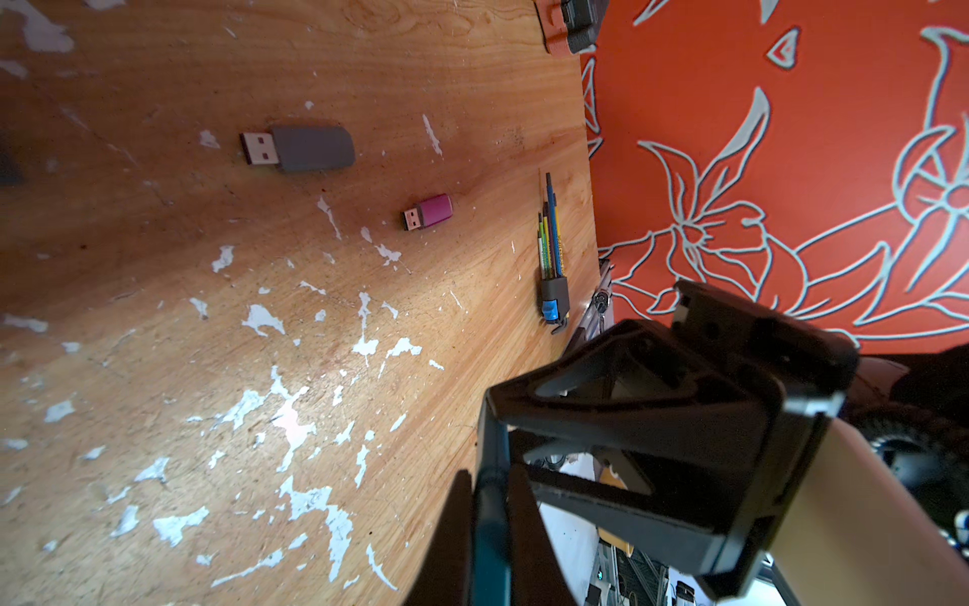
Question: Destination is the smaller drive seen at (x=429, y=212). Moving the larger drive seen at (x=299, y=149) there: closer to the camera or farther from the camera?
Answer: Farther

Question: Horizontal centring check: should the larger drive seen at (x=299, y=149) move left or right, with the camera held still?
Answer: Right

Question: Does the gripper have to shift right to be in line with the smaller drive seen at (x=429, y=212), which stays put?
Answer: No

